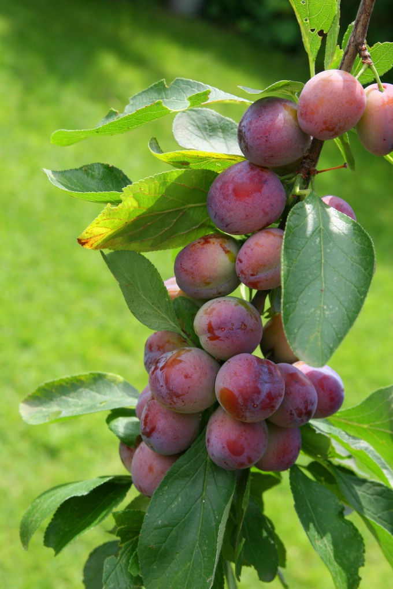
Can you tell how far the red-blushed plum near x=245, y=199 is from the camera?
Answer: I'd estimate 44.9 centimetres.
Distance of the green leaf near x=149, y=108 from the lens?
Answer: Maybe 46.6 centimetres.
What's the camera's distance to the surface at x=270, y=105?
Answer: It's about 45.4 centimetres away.
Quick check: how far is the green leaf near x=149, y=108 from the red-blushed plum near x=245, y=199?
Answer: Just about 7.2 centimetres.
